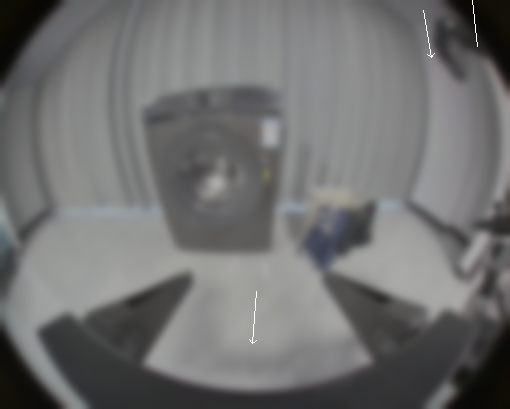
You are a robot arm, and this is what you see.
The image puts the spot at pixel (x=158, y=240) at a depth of 876 mm.
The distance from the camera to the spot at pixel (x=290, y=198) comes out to 1339 mm.
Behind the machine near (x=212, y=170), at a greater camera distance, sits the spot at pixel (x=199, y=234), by 145 mm.
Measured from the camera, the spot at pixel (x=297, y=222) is 1108 mm away.
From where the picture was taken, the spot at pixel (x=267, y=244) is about 781 mm away.
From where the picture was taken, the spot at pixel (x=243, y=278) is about 666 mm away.
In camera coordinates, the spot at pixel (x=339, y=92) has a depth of 804 mm.
